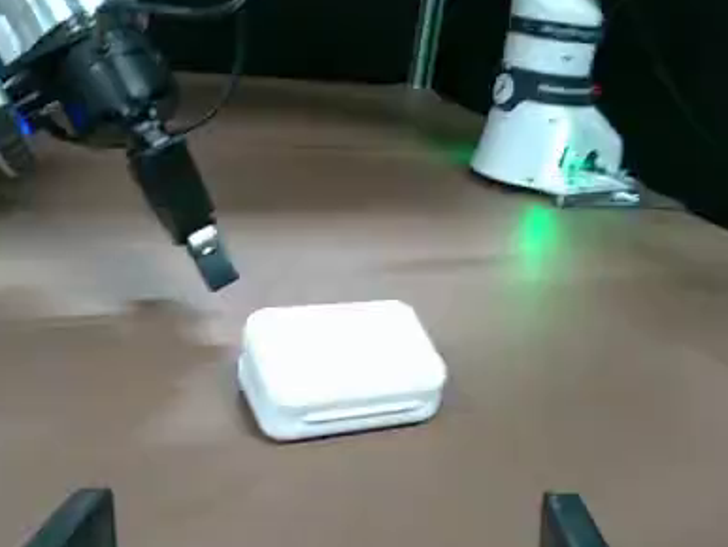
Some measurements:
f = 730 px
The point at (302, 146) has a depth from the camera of 1.003 m.
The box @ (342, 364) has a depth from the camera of 0.409 m.
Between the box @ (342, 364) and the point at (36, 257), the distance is 0.298 m.
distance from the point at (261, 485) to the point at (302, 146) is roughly 0.698 m
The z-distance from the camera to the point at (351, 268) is 0.635 m.
